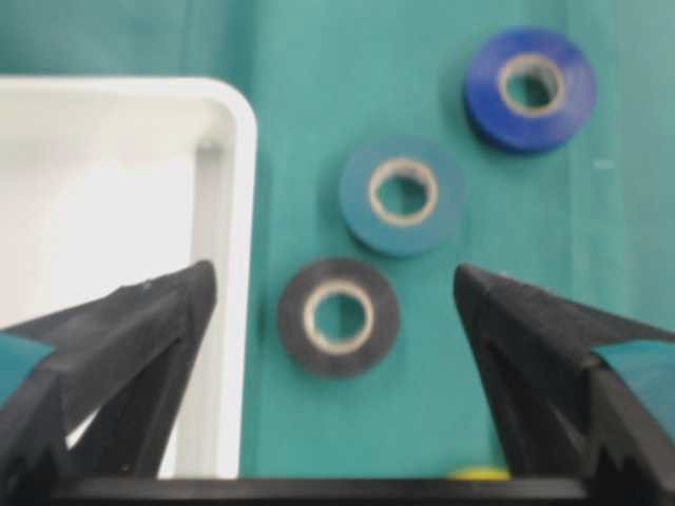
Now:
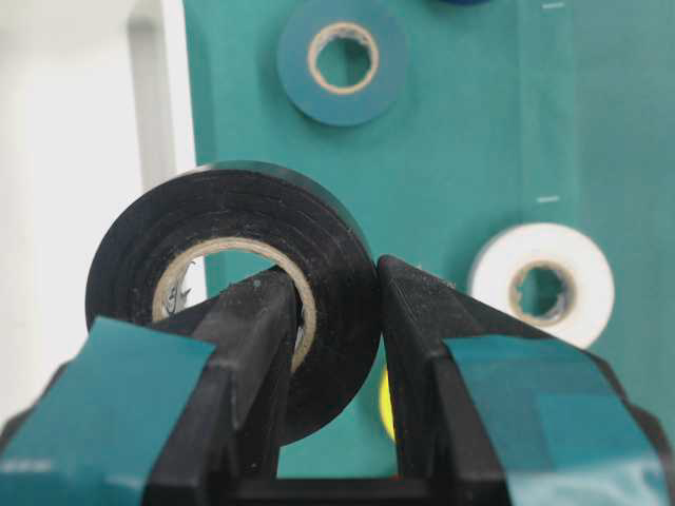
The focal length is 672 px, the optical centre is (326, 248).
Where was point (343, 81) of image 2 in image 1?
[401, 213]
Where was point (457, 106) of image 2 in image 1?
[509, 248]
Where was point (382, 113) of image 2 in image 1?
[435, 248]
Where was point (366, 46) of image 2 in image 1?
[425, 183]
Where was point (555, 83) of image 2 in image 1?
[606, 233]
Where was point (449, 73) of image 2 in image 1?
[503, 215]
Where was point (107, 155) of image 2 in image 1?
[158, 266]
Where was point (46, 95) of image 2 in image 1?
[108, 203]
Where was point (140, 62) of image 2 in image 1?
[204, 181]
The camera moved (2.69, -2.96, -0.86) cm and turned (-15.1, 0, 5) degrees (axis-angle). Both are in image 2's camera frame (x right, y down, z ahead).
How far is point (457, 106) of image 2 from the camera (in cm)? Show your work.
In image 1: (509, 248)
Lens distortion: small
Corrected for the turn = (509, 248) rotated by (15.1, 0, -5) degrees = (507, 50)
Parallax in y = 50 − 106 = -56 px
Pixels from centre = 50 − 248 = -198 px
Depth = (focal length × move down − pixels from centre × move ahead) ÷ parallax = (672 × (-2.96) − (-198) × (-0.86)) ÷ (-56) = (-1989.12 − 170.28) ÷ (-56) = -2159.4 ÷ (-56) = 38.6 cm
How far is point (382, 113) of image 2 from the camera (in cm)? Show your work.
In image 1: (435, 248)
Lens distortion: small
Corrected for the turn = (435, 248) rotated by (15.1, 0, -5) degrees = (431, 57)
Parallax in y = 57 − 113 = -56 px
Pixels from centre = 57 − 248 = -191 px
Depth = (focal length × move down − pixels from centre × move ahead) ÷ parallax = (672 × (-2.96) − (-191) × (-0.86)) ÷ (-56) = (-1989.12 − 164.26) ÷ (-56) = -2153.38 ÷ (-56) = 38.5 cm
